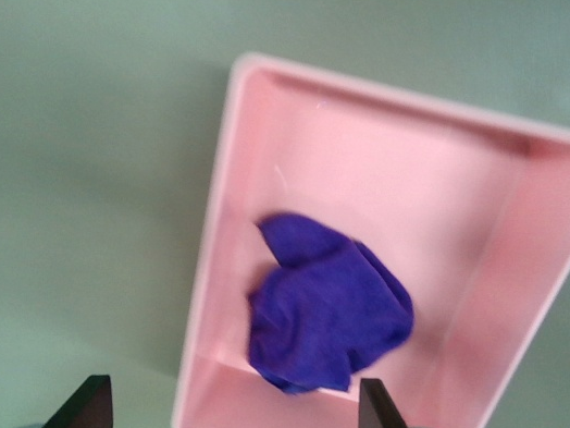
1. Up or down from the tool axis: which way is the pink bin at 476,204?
up
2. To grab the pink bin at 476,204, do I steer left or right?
right
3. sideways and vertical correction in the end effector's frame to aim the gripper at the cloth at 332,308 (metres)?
right: 0.070 and down: 0.032
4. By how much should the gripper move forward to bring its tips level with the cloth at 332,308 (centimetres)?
21.0
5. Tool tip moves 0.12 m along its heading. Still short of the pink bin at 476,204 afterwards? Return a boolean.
true
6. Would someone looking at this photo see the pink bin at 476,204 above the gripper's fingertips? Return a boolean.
true
